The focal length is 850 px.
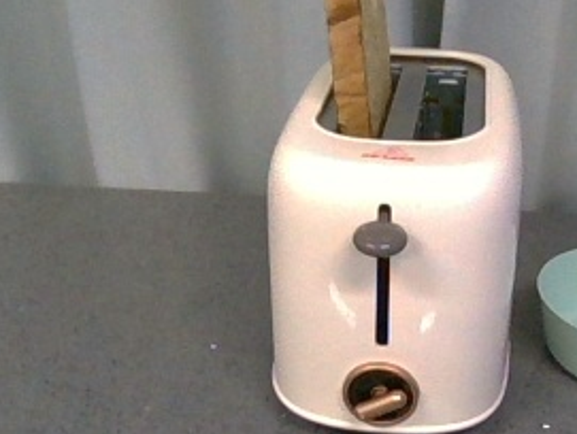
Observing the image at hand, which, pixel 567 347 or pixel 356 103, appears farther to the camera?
pixel 567 347

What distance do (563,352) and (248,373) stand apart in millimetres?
194

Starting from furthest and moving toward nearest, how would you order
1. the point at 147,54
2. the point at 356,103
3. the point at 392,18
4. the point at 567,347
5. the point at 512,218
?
the point at 147,54, the point at 392,18, the point at 567,347, the point at 356,103, the point at 512,218

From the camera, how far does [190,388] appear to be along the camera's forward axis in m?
0.513

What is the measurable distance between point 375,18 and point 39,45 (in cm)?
37.6

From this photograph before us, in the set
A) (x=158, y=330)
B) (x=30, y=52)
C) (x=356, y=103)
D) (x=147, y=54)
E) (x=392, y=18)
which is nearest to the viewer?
(x=356, y=103)

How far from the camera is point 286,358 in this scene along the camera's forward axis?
0.452 meters

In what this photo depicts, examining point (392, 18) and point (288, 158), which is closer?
point (288, 158)

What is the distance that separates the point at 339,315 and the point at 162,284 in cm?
24.7

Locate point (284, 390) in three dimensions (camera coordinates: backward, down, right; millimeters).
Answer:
(-464, 95, -2)

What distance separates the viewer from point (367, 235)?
0.376 m

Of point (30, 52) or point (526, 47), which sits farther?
point (30, 52)

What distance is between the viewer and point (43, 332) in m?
0.580

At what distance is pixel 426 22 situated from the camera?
2.194 ft

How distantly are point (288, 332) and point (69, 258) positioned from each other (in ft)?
0.953

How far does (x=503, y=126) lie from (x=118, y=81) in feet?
1.307

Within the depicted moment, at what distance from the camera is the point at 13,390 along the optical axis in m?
0.521

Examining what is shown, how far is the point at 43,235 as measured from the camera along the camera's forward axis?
28.32 inches

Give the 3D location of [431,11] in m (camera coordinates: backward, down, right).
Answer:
(-0.666, -0.157, 0.111)

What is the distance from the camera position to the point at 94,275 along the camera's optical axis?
65.0 cm

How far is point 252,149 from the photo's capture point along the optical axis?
76.1 centimetres

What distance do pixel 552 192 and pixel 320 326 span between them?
0.379 meters

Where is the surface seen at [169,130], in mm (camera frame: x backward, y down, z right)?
(-752, -71, -99)
